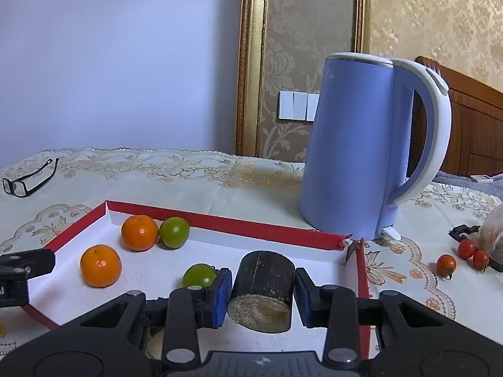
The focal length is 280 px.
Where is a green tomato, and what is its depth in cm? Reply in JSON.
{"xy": [173, 231], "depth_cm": 29.1}
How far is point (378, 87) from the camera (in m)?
0.27
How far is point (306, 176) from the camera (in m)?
0.38
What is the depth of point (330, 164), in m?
0.33
